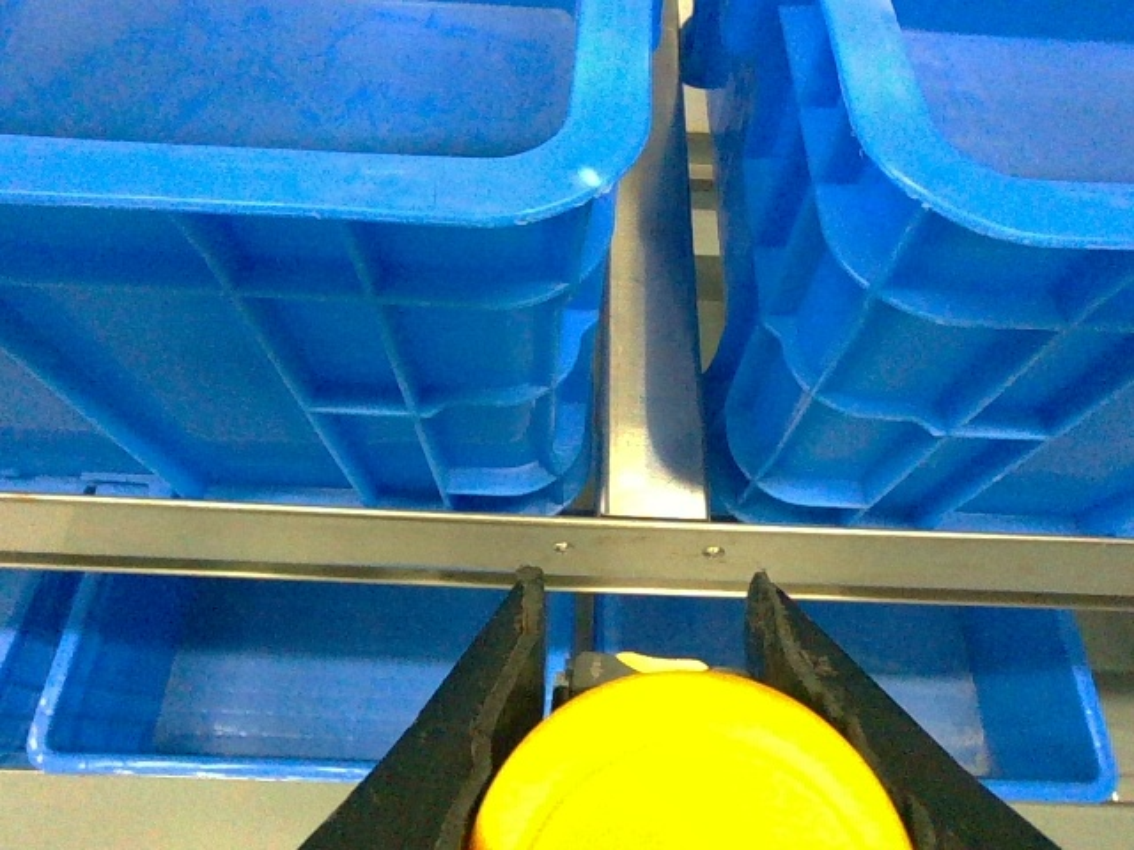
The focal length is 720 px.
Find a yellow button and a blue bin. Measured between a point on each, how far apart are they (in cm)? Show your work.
Yellow button: at (683, 760), depth ≈ 6.6 cm
Blue bin: at (994, 680), depth ≈ 71.4 cm
Difference across the image ≈ 45.5 cm
Depth difference = 71.4 − 6.6 = 64.8 cm
Straight-line distance = √(difference across the image² + depth difference²) = √(45.5² + 64.8²) = 79.2 cm
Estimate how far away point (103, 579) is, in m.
0.62
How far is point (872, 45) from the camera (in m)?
0.14
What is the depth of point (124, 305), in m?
0.15
